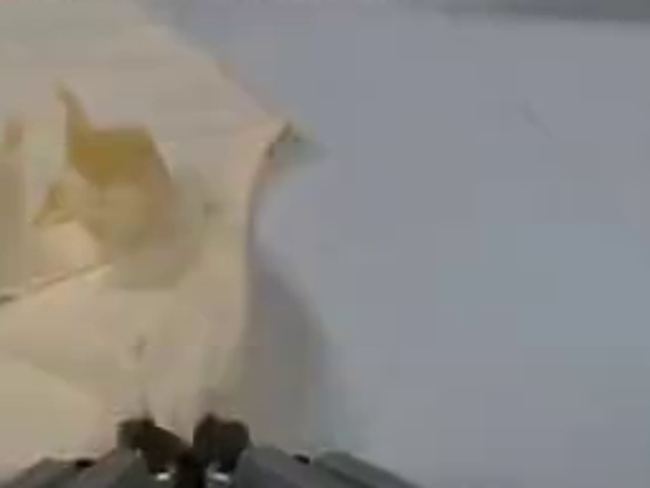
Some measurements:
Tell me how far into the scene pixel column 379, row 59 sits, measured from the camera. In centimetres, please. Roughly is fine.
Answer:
46 cm
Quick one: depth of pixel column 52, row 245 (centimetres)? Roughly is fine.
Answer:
28 cm
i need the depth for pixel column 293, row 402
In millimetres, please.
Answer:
245 mm
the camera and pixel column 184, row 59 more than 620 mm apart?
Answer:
no
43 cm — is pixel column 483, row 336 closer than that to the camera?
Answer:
yes
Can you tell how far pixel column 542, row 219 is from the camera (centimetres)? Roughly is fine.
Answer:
34 cm
